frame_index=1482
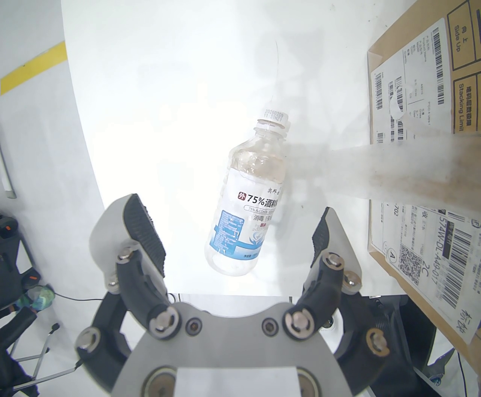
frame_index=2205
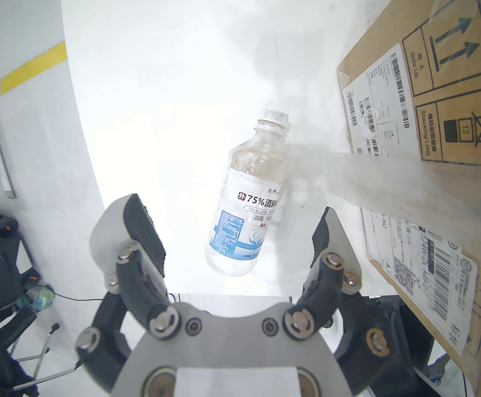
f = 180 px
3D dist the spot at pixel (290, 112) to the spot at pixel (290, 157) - 2.0 in
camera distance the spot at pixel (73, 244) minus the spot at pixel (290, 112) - 37.2 in
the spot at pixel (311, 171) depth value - 8.5 in
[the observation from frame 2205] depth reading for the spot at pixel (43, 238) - 46.7 in
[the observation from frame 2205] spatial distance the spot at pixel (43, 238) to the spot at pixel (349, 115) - 71.5 in
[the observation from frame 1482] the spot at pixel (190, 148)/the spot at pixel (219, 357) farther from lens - the spot at pixel (190, 148)
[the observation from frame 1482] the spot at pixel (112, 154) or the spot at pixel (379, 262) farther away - the spot at pixel (112, 154)
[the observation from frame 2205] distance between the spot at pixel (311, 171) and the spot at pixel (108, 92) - 11.2 in
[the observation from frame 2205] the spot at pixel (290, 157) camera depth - 8.5 in
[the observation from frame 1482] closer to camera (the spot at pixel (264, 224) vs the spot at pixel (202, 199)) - the spot at pixel (264, 224)
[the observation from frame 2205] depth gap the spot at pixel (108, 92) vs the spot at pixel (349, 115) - 1.6 in
